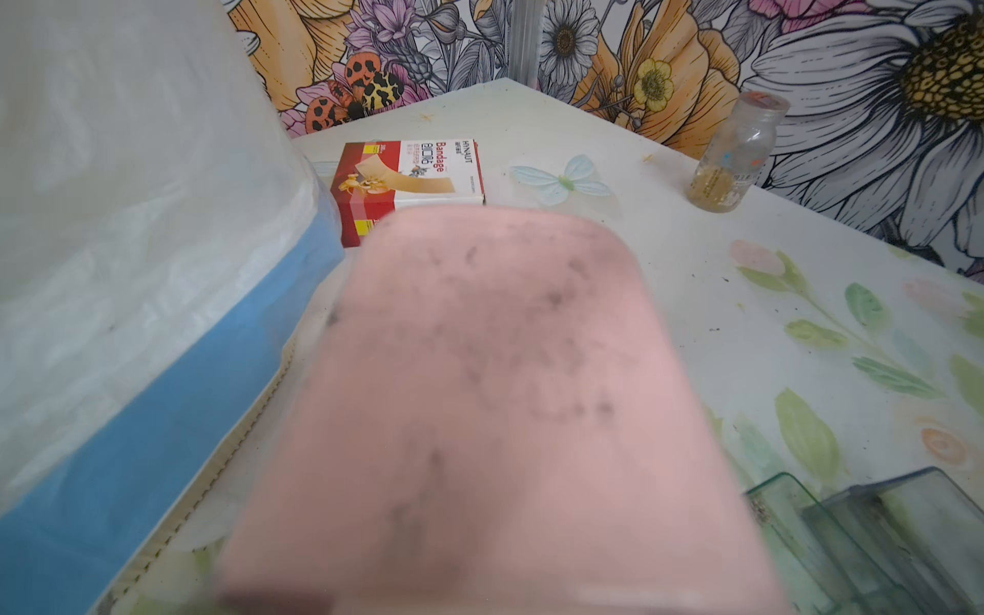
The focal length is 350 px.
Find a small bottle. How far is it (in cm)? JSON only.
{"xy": [743, 142], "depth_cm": 31.3}
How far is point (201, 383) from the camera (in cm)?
9.3
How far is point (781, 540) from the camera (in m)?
0.18
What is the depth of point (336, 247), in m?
0.15
